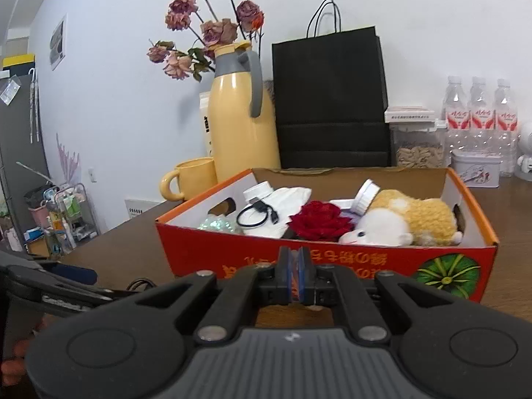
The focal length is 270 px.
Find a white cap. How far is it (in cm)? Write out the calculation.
Location: (369, 189)
Edge pixels: (354, 213), (373, 182)
Size in pixels = sqrt((373 - 354)**2 + (213 - 182)**2) = 36 px
Physical size ~ 3.9 cm
Distance = focal length * physical size / size in pixels = 270 * 3.9 / 36 = 29.2 cm
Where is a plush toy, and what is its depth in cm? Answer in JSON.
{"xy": [383, 228], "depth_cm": 23.5}
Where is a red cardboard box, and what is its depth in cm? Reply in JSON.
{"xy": [458, 270], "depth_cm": 17.0}
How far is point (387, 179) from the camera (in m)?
0.39
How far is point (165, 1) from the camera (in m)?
0.77
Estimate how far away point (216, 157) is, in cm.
54.6
